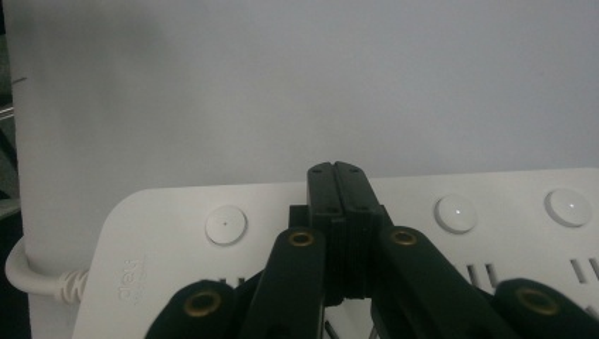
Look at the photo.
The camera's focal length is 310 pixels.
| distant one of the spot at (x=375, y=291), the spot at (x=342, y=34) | spot at (x=342, y=34) |
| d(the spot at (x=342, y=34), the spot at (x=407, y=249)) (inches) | 7.1 |
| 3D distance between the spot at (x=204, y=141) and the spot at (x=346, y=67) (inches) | 3.9 |
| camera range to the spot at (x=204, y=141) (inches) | 6.6 |
